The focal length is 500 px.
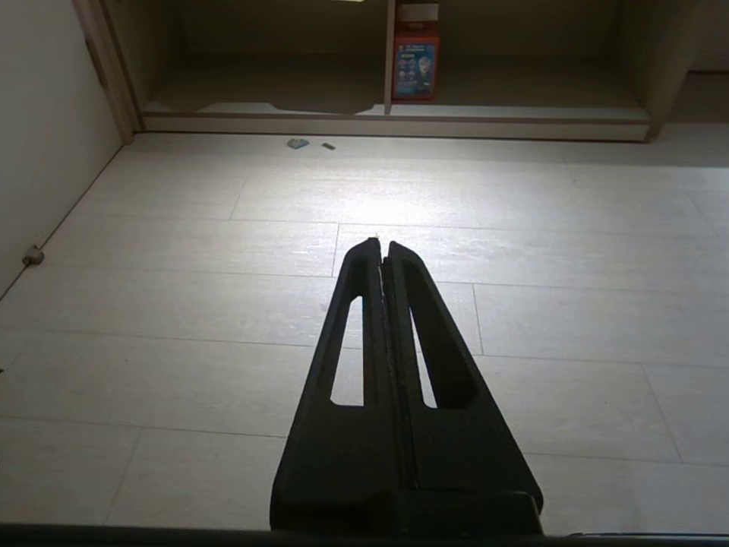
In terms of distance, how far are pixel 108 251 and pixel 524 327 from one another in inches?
38.19

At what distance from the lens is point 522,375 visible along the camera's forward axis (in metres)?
0.926

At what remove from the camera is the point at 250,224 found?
1237mm

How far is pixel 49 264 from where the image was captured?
112.8 cm

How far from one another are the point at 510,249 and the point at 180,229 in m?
0.812

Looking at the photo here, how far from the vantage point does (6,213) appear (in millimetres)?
1056

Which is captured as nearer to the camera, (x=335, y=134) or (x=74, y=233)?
(x=74, y=233)

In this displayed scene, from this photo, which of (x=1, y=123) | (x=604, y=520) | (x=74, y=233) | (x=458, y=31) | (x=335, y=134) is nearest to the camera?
(x=604, y=520)

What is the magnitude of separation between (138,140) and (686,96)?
1852 mm

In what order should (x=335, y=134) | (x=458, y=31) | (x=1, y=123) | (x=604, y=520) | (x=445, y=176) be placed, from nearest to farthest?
(x=604, y=520)
(x=1, y=123)
(x=445, y=176)
(x=335, y=134)
(x=458, y=31)

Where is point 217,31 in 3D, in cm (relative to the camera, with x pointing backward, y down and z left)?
(-180.1, -89.8, 54.6)

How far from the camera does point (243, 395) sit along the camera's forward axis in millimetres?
886

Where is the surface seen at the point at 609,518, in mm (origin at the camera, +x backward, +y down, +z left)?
(-744, 366, -365)

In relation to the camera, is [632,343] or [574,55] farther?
[574,55]

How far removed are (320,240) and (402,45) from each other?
2.273 feet

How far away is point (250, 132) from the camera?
1.564 metres

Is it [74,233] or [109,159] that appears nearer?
[74,233]

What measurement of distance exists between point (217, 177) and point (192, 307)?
1.629ft

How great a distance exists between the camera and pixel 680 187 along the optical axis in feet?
4.499

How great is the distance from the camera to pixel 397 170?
1419 millimetres

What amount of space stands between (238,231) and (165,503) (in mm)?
661

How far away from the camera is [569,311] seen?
3.413ft

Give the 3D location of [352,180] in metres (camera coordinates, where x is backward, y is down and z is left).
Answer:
(-1.380, -0.260, 0.034)
